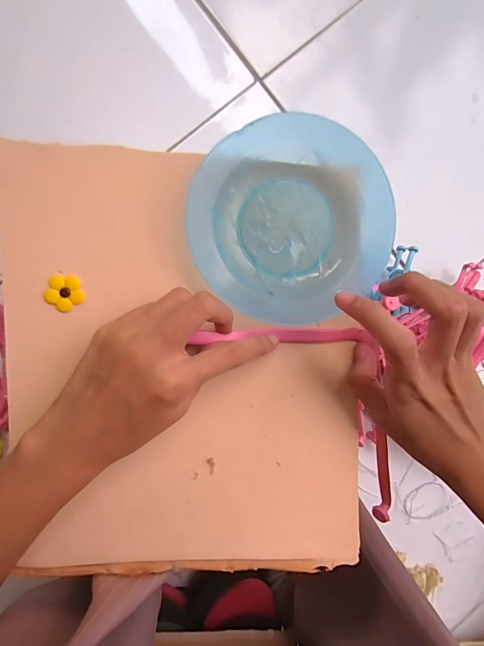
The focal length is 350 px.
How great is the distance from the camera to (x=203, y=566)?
0.805 feet

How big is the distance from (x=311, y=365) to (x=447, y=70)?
528 millimetres

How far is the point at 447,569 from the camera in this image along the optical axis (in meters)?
0.51

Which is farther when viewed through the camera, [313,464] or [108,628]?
[313,464]

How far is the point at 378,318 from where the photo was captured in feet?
0.60

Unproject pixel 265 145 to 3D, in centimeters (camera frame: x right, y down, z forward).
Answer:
(1.5, -11.6, 23.0)

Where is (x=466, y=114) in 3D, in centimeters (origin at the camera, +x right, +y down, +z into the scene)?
(32.4, -30.1, 51.0)

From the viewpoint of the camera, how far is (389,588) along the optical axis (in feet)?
0.89

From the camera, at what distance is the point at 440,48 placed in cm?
50.3

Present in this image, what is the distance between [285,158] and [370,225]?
0.238 feet

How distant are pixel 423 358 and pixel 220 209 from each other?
15.4 centimetres

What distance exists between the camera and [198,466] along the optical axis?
0.24 meters

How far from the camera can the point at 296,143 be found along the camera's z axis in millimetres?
232

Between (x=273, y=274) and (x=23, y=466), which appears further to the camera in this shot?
(x=273, y=274)

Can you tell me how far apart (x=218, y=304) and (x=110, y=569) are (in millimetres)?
198

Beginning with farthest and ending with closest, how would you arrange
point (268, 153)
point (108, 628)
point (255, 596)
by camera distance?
point (255, 596)
point (268, 153)
point (108, 628)

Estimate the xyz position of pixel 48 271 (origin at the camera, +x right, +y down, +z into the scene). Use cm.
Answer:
(-12.8, -3.4, 23.3)

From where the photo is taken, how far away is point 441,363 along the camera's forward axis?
202 millimetres

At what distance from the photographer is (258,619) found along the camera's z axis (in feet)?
1.37

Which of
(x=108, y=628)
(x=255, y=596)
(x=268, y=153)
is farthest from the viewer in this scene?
(x=255, y=596)

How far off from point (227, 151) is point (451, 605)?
26.65 inches

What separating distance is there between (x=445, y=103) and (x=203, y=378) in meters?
0.57
